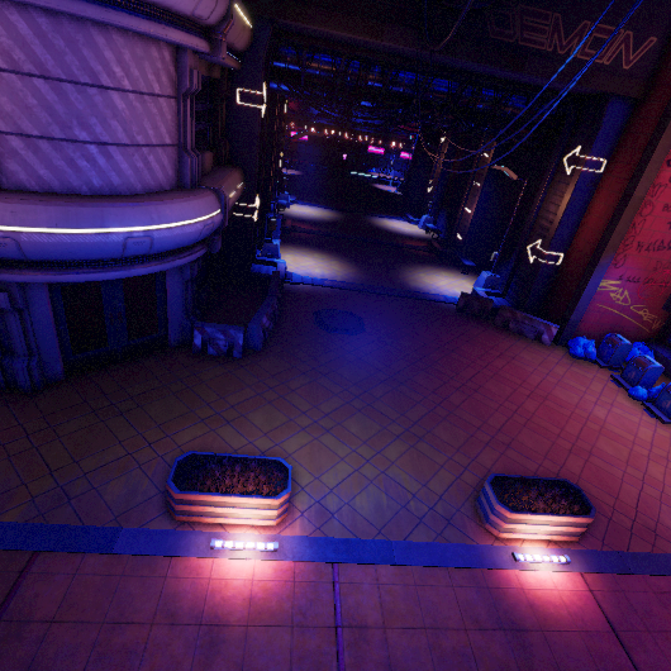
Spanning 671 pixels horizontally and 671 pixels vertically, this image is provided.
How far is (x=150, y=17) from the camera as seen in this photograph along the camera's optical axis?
764 cm

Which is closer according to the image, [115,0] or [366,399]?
[115,0]

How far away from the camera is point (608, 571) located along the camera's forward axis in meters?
8.05

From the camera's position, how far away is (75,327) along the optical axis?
10.2 metres

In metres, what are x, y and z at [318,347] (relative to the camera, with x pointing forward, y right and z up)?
(13.96, -0.59, -0.43)

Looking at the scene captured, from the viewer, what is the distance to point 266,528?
768 centimetres

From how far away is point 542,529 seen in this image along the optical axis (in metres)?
8.23

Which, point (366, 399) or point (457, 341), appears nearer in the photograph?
point (366, 399)

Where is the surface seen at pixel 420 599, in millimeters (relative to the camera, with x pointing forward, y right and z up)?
(6974, 1498, -4631)

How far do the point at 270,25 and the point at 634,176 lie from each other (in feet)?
44.5

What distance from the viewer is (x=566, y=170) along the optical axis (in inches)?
689

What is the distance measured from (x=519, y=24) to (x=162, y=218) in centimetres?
1335

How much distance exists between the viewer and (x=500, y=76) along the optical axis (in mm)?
16251

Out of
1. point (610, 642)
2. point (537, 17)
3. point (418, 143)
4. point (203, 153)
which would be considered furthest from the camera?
point (418, 143)

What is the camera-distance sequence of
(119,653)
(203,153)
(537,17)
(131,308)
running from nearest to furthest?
(119,653), (131,308), (203,153), (537,17)

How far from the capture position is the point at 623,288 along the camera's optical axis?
16.5 m

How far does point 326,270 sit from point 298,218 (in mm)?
10250

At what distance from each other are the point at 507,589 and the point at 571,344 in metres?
12.4

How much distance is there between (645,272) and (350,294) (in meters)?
12.0

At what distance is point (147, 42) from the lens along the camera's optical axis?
837cm

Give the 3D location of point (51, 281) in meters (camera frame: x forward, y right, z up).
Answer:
(8.45, -5.89, 1.10)

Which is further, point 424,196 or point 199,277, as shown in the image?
point 424,196

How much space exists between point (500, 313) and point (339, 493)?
12.7m
